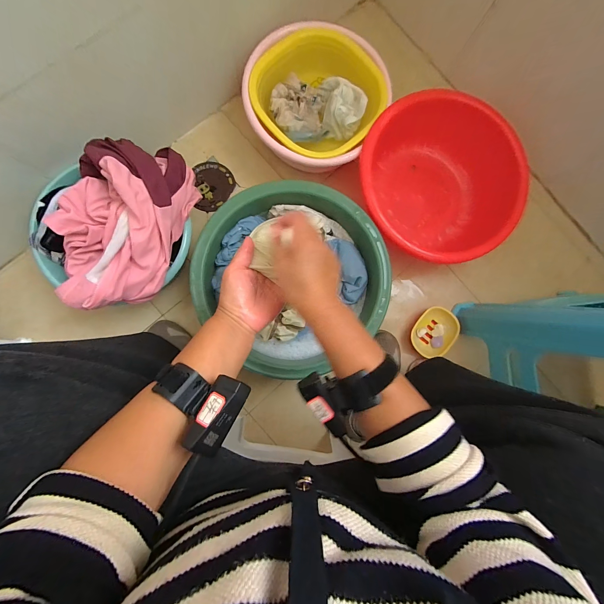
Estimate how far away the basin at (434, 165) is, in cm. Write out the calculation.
Edges: (441, 88), (441, 264)
Actual size ≈ 40.2 cm
Apparent size = 264 − 88 = 176 px
Focal length ≈ 270 px
Depth = focal length × actual size ÷ apparent size = 270 × 40.2 ÷ 176 = 61.7 cm
